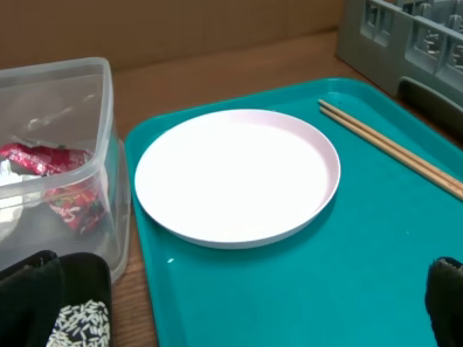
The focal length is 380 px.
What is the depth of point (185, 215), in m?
0.323
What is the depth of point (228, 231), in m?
0.307
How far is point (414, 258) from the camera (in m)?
0.284
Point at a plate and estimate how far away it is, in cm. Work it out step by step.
Position in the image: (236, 179)
Edges: (135, 179), (338, 179)
Apparent size = 338 - 135 = 203 px
Physical size ≈ 18.2 cm
Distance = focal length * physical size / apparent size = 380 * 18.2 / 203 = 34.1 cm
